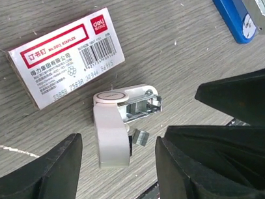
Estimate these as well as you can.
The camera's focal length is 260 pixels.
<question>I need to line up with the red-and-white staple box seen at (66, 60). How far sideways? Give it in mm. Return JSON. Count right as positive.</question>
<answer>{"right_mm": -31}</answer>
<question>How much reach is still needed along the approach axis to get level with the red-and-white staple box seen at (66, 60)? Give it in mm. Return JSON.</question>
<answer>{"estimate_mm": 39}</answer>
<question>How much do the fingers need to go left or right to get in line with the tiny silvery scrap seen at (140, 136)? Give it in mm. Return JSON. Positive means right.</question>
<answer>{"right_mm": 20}</answer>
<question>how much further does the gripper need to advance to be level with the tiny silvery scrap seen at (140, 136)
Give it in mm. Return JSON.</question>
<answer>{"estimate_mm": 47}</answer>
